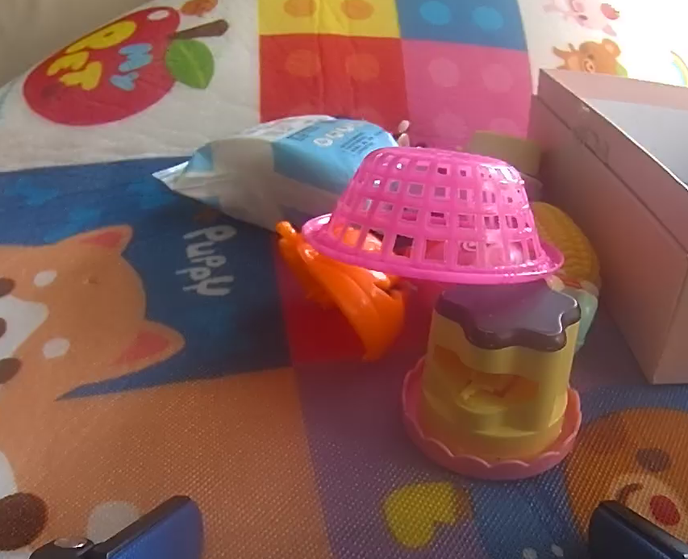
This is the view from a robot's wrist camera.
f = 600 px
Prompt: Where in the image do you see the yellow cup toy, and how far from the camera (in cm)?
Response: (496, 385), 15.5 centimeters

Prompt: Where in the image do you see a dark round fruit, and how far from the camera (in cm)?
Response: Can't see any dark round fruit

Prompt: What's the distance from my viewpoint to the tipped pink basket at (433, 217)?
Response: Roughly 16.5 centimeters

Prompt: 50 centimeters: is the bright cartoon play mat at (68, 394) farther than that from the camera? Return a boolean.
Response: False

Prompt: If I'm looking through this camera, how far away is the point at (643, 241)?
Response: Roughly 19.6 centimeters

